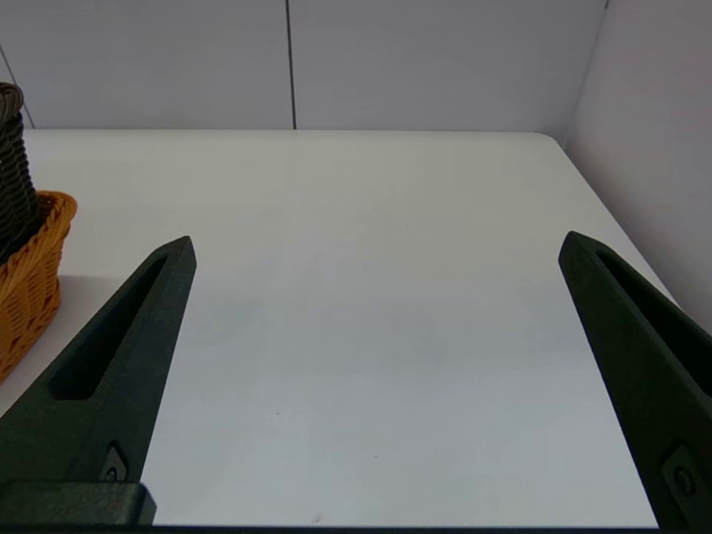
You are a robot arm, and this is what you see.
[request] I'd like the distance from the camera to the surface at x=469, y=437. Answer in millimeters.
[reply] 310 mm
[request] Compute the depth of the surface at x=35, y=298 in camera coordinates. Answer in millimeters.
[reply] 356 mm
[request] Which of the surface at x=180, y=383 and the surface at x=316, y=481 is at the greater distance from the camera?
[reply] The surface at x=180, y=383
